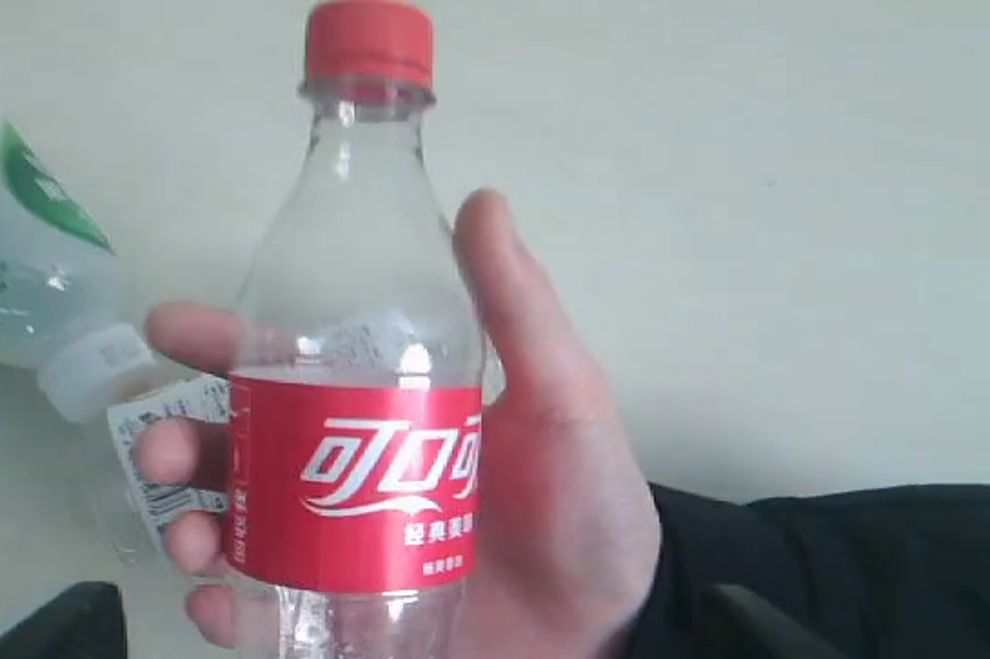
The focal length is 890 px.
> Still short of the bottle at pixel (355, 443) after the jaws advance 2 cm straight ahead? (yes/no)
yes
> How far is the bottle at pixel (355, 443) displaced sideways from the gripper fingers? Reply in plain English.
Taken left-right from the claw, the bottle at pixel (355, 443) is located 1.1 cm to the left.
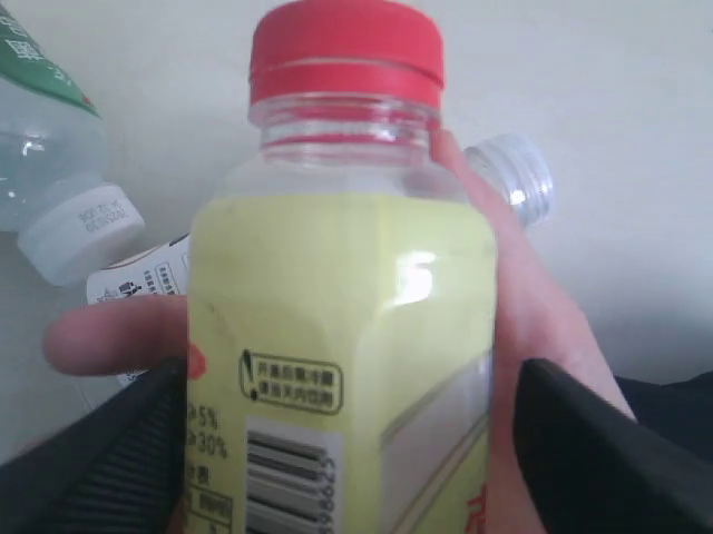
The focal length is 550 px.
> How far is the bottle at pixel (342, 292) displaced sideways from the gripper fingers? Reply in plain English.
Taken left-right from the claw, the bottle at pixel (342, 292) is located 0.4 cm to the left.
